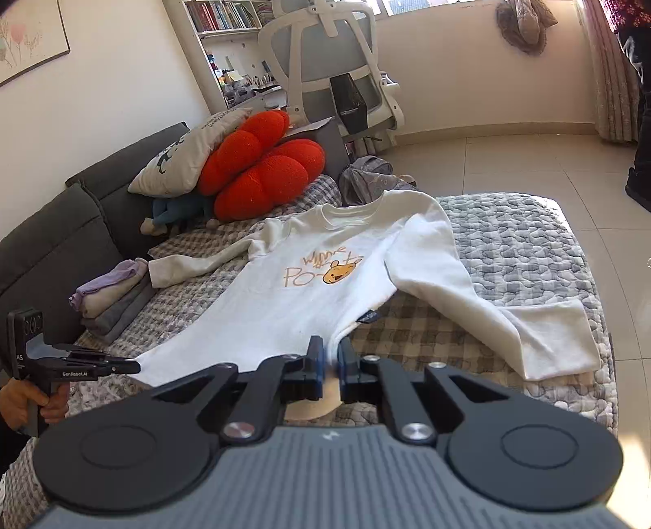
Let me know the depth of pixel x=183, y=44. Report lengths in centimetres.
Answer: 120.4cm
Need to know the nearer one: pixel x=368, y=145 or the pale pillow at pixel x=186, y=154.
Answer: the pale pillow at pixel x=186, y=154
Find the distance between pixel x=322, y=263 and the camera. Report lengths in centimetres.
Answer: 46.8cm
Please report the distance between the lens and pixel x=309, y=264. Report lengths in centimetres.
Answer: 47.8cm
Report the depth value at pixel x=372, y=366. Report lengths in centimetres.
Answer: 9.4cm
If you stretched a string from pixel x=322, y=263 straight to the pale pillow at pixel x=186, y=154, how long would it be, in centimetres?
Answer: 59.9cm
